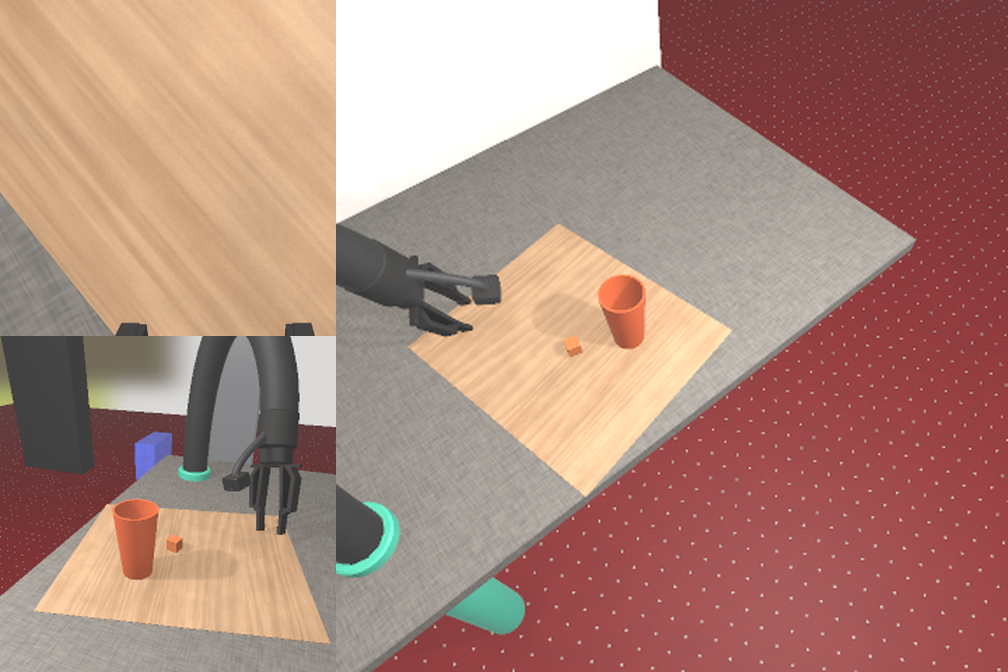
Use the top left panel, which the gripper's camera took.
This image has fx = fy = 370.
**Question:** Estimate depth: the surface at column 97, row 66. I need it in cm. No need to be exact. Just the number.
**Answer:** 13

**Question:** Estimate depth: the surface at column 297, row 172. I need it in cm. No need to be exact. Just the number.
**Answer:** 10

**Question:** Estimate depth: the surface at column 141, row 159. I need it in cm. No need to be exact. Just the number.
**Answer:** 13

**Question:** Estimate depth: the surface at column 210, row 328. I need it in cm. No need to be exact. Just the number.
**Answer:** 12

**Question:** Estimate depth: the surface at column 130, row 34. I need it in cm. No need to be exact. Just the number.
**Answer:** 12

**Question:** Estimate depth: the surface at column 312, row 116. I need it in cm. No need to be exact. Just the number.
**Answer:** 10

